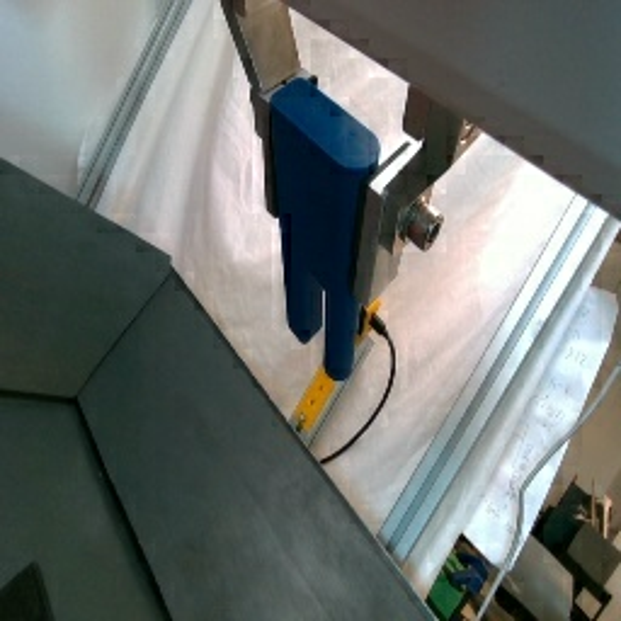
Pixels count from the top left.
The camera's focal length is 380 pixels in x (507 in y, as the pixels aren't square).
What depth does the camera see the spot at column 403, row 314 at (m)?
The depth of the spot at column 403, row 314 is 0.562 m.

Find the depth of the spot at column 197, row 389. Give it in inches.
The camera sees the spot at column 197, row 389 at a depth of 20.8 in.

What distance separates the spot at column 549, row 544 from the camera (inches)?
The spot at column 549, row 544 has a depth from the camera of 137.0 in.

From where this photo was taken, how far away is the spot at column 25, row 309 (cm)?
The camera is separated from the spot at column 25, row 309 by 45.8 cm.

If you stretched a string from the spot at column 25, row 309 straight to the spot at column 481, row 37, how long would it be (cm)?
Measured in 3D, the distance from the spot at column 25, row 309 to the spot at column 481, row 37 is 54.0 cm.

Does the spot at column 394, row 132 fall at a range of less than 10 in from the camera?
No

